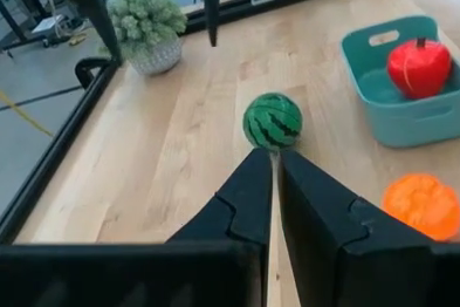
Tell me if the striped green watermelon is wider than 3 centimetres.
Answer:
yes
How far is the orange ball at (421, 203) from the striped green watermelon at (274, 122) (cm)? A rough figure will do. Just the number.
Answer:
15
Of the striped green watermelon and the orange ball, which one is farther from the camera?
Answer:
striped green watermelon
